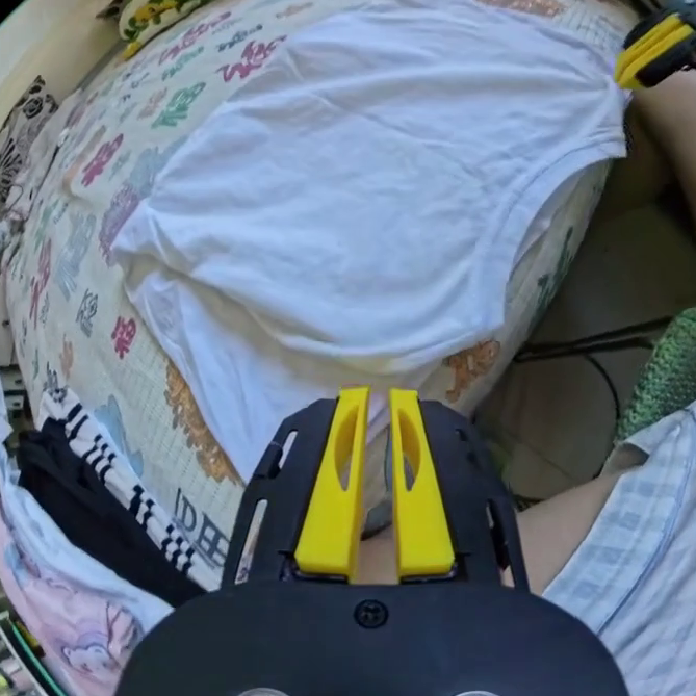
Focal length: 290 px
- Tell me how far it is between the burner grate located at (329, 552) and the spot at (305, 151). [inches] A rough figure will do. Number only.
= no burner grate visible
